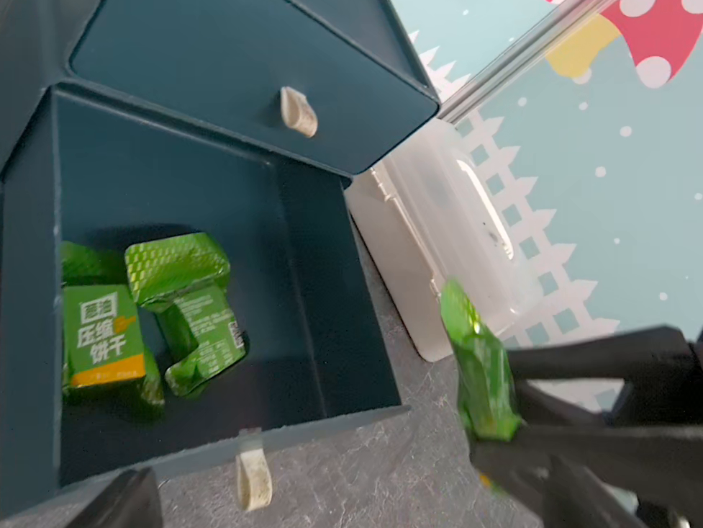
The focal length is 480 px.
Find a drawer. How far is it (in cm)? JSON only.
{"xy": [119, 178], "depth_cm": 26.8}
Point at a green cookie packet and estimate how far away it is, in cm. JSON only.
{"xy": [176, 268], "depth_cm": 25.0}
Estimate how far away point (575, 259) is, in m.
0.753
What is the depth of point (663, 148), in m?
0.692
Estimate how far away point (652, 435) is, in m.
0.154
